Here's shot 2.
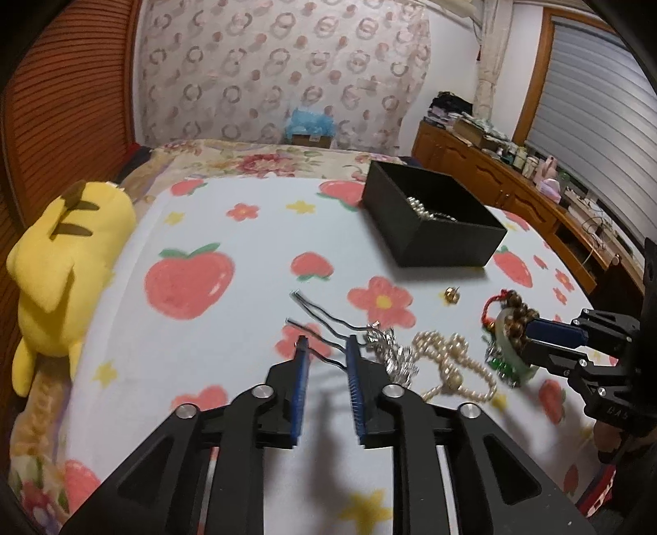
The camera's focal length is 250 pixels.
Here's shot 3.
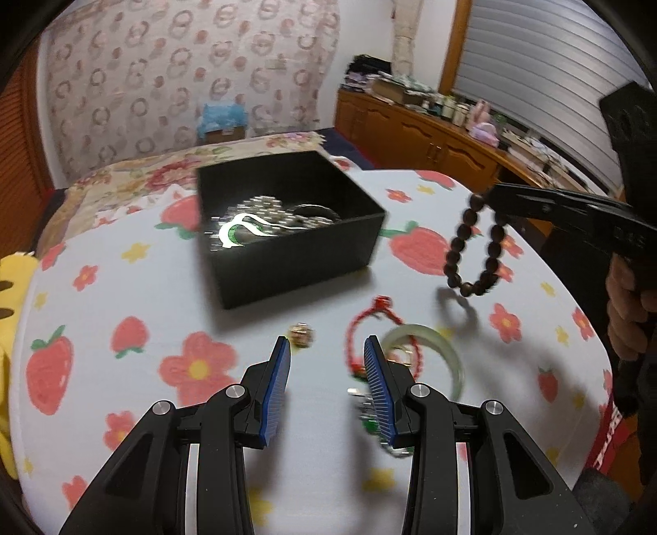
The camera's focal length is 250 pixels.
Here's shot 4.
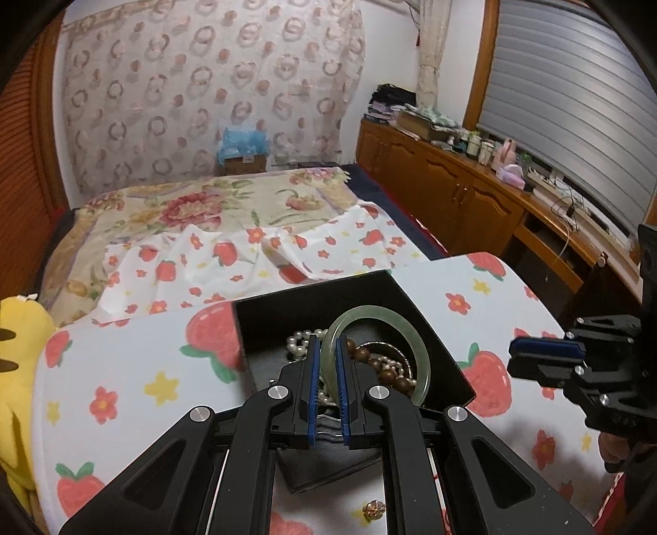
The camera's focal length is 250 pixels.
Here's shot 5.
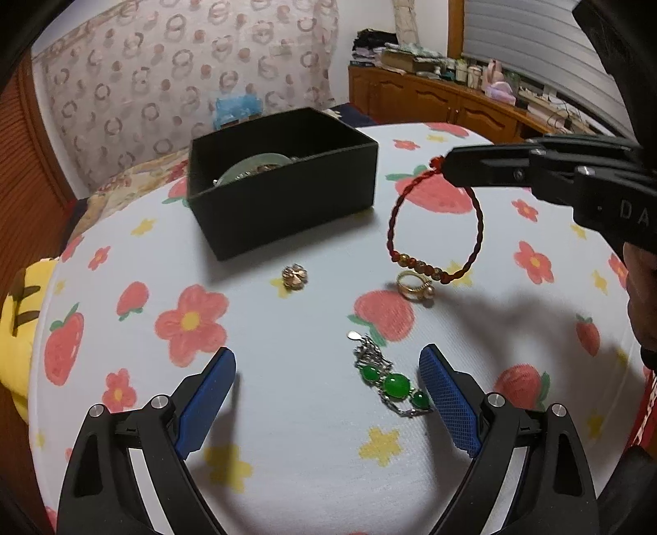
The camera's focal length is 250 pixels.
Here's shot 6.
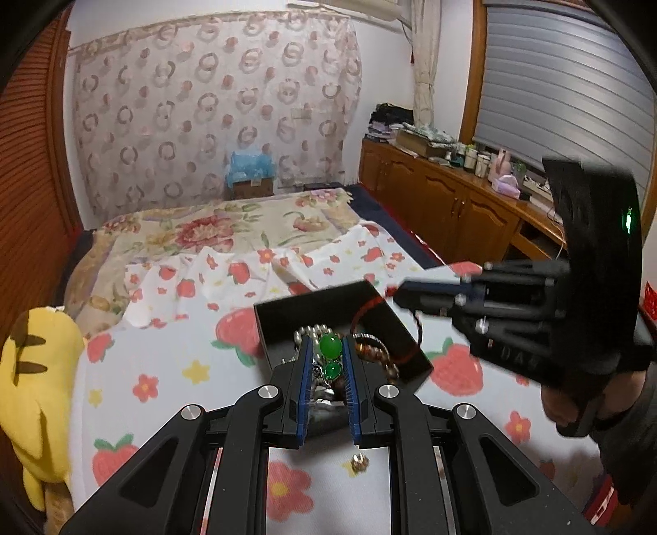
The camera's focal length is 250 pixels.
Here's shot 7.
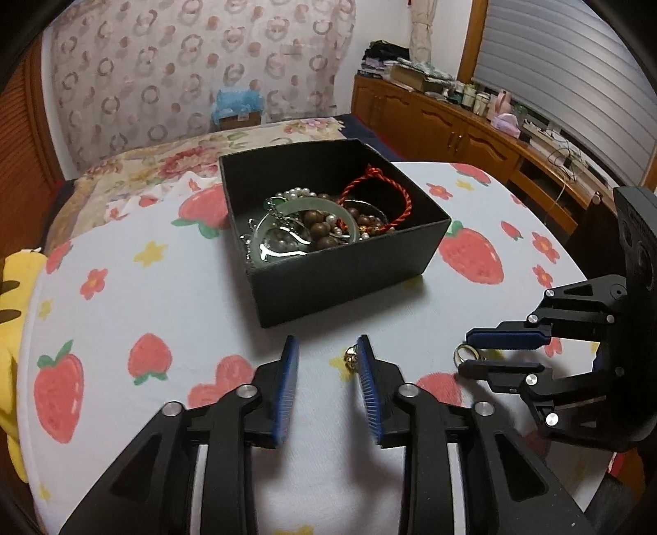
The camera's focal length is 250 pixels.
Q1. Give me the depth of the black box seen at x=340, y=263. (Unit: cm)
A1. 13.0 cm

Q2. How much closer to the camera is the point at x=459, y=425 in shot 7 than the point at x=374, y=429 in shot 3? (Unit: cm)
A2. 6.7 cm

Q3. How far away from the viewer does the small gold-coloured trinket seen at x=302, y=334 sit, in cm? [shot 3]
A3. 16.7 cm

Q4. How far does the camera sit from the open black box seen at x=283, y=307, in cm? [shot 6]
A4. 25.2 cm

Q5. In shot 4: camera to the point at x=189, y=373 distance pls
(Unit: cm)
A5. 17.6 cm

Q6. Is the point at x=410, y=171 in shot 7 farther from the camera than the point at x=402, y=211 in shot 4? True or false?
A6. False

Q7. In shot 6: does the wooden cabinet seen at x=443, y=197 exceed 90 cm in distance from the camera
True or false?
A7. True

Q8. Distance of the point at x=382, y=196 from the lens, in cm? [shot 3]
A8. 30.8 cm

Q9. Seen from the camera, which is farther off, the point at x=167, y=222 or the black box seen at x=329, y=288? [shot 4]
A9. The point at x=167, y=222

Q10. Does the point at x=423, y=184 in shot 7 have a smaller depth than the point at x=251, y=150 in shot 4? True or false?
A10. True

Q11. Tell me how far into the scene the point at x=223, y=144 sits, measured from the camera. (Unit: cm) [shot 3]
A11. 105.2 cm

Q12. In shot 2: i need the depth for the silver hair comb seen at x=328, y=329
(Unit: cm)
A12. 17.6 cm

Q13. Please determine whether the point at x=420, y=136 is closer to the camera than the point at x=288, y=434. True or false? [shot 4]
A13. False

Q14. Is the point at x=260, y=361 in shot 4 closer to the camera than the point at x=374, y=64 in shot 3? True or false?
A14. True

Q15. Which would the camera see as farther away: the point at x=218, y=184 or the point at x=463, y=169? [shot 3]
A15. The point at x=463, y=169

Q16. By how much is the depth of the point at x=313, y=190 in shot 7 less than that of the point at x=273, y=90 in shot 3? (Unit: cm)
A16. 129.7 cm

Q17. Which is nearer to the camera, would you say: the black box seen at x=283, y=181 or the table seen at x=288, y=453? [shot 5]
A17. The table

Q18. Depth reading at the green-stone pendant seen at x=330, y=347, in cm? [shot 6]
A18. 12.5 cm

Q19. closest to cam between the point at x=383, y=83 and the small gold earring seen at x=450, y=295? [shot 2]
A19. The small gold earring seen at x=450, y=295

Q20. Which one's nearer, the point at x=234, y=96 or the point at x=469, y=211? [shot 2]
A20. The point at x=469, y=211

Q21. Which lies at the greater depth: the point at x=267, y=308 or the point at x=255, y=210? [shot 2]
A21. The point at x=255, y=210

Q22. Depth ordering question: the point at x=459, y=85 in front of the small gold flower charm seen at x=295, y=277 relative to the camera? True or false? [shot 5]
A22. False

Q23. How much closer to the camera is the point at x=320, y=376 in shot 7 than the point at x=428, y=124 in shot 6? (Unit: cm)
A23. 150.9 cm

